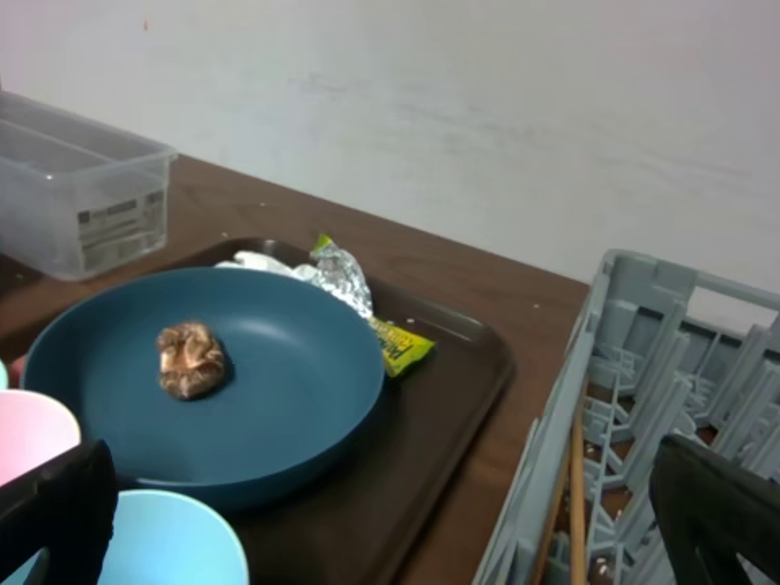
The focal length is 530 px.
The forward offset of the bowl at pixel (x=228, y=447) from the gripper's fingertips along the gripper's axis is 17 cm.
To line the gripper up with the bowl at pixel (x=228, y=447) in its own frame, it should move 9 cm left and 14 cm down.
